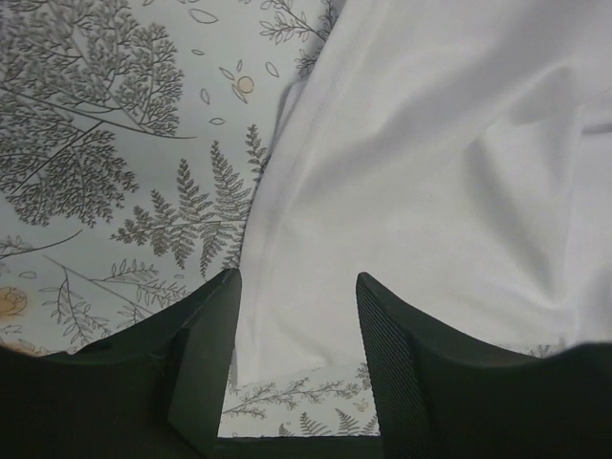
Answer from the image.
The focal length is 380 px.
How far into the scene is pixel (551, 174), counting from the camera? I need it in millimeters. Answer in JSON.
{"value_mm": 259}
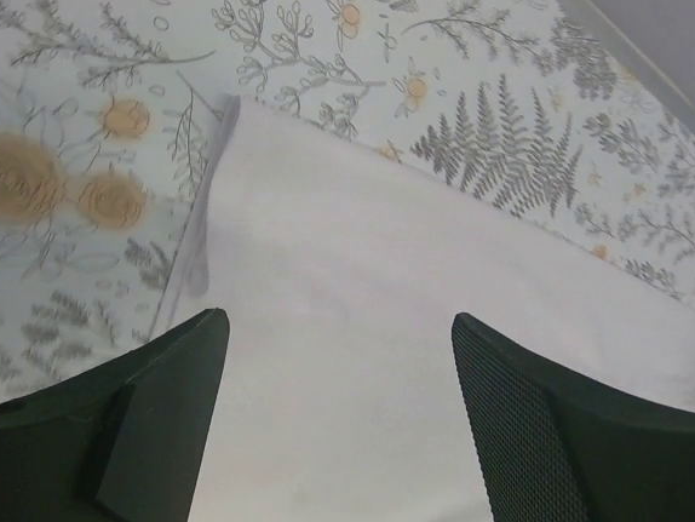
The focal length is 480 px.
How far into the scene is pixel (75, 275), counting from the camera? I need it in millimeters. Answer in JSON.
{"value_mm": 221}
